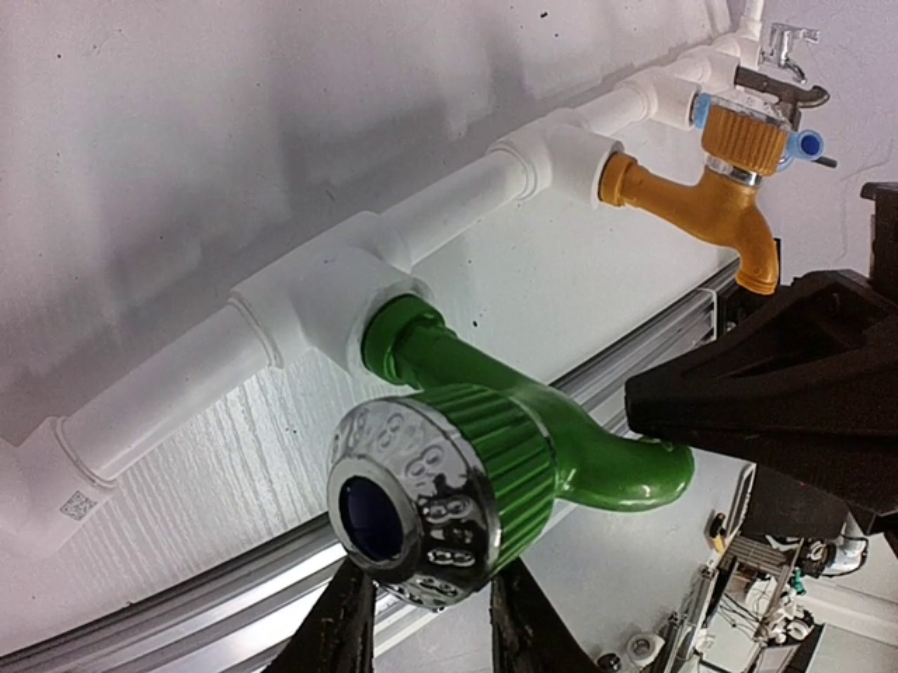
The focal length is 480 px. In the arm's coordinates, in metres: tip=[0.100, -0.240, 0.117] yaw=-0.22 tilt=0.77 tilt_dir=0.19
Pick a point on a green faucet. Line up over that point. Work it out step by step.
Green faucet: pixel (547, 449)
Going straight down, the gripper lands at: (248, 424)
Offset right in the image ≈ 0.009 m
Offset up in the image ≈ 0.032 m (as if seen from straight overhead; perspective puts the point's pixel below the landing spot)
Image right, in the arm's axes = (cos(yaw), sin(yaw)) = (cos(-0.22), sin(-0.22)) = (0.976, -0.218)
Image up, in the arm's axes = (-sin(yaw), cos(yaw)) = (0.218, 0.976)
Move = offset right · image right + offset up · image up = 0.009 · (0.976, -0.218) + 0.032 · (0.218, 0.976) = (0.016, 0.029) m
New position = tip + move = (0.100, -0.240) + (0.016, 0.029) = (0.116, -0.211) m
Distance to move = √(0.016² + 0.029²) = 0.033 m
Lined up before moving (within 0.02 m)? 0.033 ≥ 0.02, so no
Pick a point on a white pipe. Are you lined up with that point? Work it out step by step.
White pipe: pixel (423, 226)
Going straight down, the gripper lands at: (248, 424)
Offset right in the image ≈ 0.067 m
Offset up in the image ≈ 0.076 m
Image right, in the arm's axes = (cos(yaw), sin(yaw)) = (cos(-0.22), sin(-0.22)) = (0.976, -0.218)
Image up, in the arm's axes = (-sin(yaw), cos(yaw)) = (0.218, 0.976)
Move = offset right · image right + offset up · image up = 0.067 · (0.976, -0.218) + 0.076 · (0.218, 0.976) = (0.082, 0.060) m
New position = tip + move = (0.100, -0.240) + (0.082, 0.060) = (0.182, -0.180) m
Distance to move = √(0.082² + 0.060²) = 0.102 m
Lined up (within 0.02 m)? 0.102 ≥ 0.02, so no
